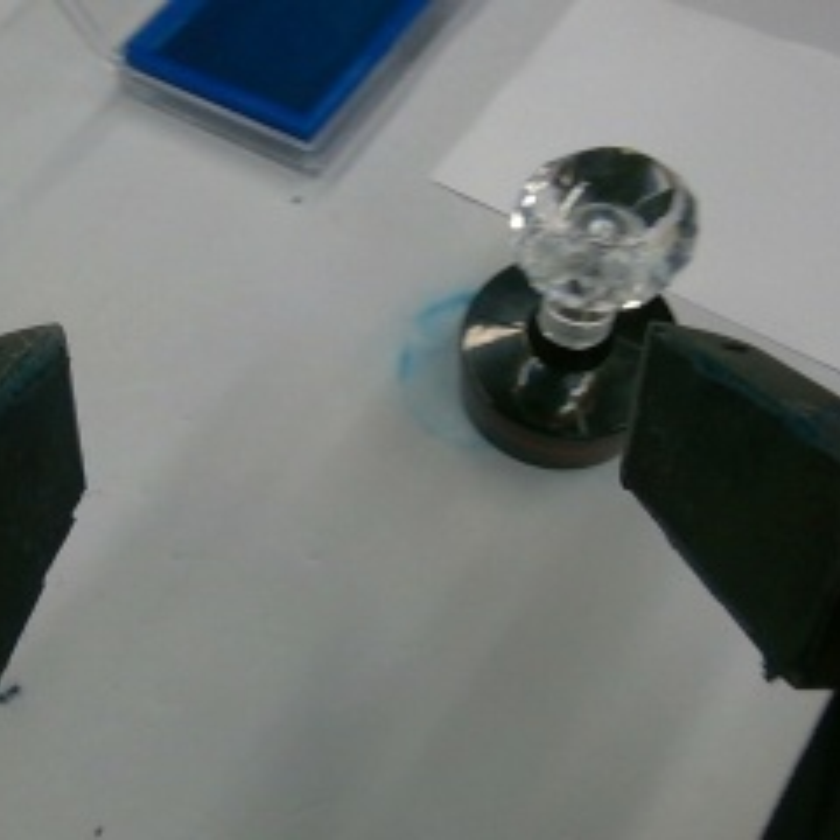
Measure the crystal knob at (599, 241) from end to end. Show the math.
Real span ≈ 3.4 cm
Endpoints: (538, 168), (648, 300)
Span in the image = √((648 − 538)² + (300 − 168)²) = 172 px
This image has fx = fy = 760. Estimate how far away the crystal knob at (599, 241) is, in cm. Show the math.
Depth = focal length × real span ÷ span in the image = 760 × 3.4 ÷ 172 = 15.0 cm
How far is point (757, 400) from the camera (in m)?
0.08
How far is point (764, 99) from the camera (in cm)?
23.5
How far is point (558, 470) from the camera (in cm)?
19.6
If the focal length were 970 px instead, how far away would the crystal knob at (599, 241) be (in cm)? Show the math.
Depth = focal length × real span ÷ span in the image = 970 × 3.4 ÷ 172 = 19.2 cm
